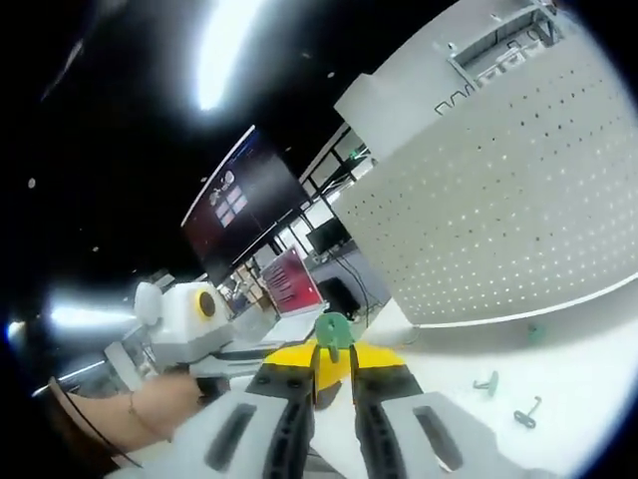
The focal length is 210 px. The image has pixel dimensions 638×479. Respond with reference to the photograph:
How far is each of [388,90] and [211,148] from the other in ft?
8.004

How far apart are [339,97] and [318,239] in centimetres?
219.7

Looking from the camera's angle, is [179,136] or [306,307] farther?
[179,136]

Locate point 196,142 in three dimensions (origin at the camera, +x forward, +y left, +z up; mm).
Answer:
(1962, 1651, 1261)

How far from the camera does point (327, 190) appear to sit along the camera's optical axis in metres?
4.755

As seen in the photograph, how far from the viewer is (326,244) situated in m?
3.022

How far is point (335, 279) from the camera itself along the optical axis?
2.746 meters

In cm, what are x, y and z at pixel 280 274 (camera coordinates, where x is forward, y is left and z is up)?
(84.1, 21.0, -12.1)

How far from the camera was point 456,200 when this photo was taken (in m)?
0.270

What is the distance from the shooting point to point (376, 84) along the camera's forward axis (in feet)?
7.188

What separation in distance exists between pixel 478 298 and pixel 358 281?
7.777 ft

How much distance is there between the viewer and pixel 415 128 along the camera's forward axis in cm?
222.9

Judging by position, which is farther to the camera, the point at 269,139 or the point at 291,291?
the point at 291,291

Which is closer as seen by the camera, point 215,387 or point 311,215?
point 215,387

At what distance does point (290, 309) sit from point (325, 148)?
3.926 metres

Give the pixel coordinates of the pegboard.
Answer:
(498,220)

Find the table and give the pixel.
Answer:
(558,369)

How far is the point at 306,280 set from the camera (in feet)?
2.410

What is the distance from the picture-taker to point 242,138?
0.616 m
